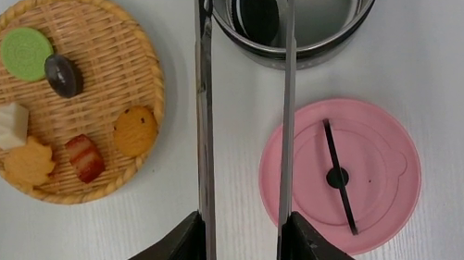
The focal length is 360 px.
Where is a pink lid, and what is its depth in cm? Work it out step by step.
Location: (377, 154)
Edges: (356, 100), (356, 253)
Apparent size = 253 - 100 = 153 px
Physical size ~ 11.8 cm
Depth = focal length * physical size / apparent size = 360 * 11.8 / 153 = 27.8 cm
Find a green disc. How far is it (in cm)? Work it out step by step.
Location: (25, 48)
Edges: (16, 76), (33, 29)
Apparent size = sqrt((33 - 16)**2 + (76 - 29)**2) = 50 px
Physical size ~ 4.2 cm
Depth = focal length * physical size / apparent size = 360 * 4.2 / 50 = 30.2 cm
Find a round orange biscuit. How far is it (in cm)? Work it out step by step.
Location: (136, 127)
Edges: (136, 106), (136, 155)
Apparent size = 155 - 106 = 49 px
Physical size ~ 3.9 cm
Depth = focal length * physical size / apparent size = 360 * 3.9 / 49 = 28.7 cm
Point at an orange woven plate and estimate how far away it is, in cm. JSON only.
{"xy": [89, 30], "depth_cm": 30.1}
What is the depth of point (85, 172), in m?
0.292
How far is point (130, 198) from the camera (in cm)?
32.0
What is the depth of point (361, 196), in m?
0.279
